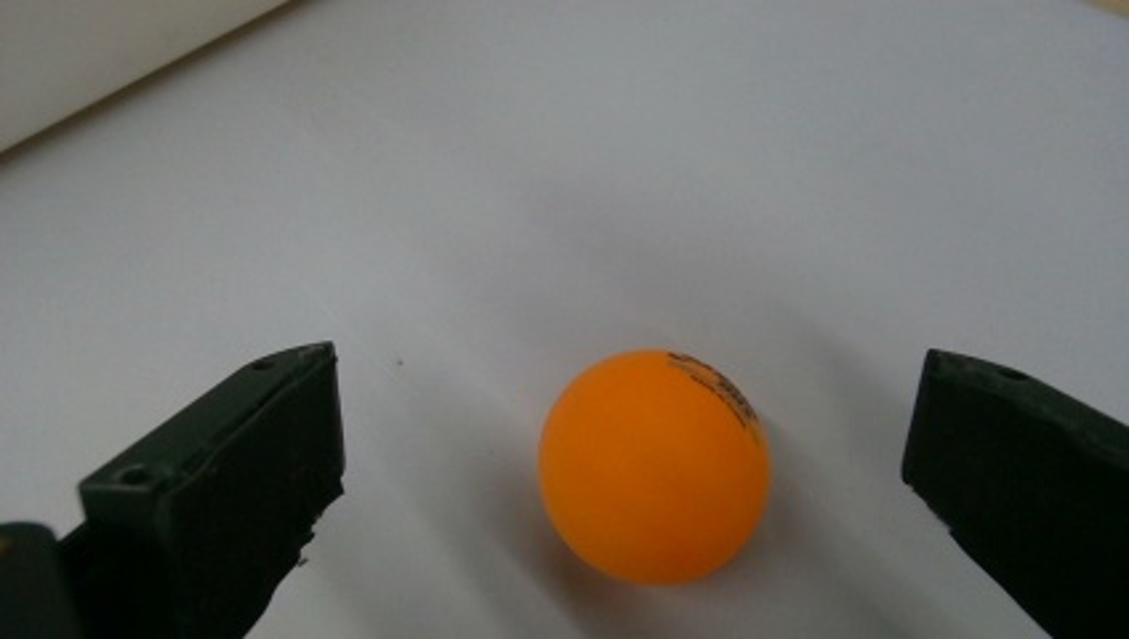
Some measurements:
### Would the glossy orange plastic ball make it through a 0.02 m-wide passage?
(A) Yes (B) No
B

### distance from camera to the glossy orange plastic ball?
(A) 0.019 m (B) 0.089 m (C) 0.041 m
B

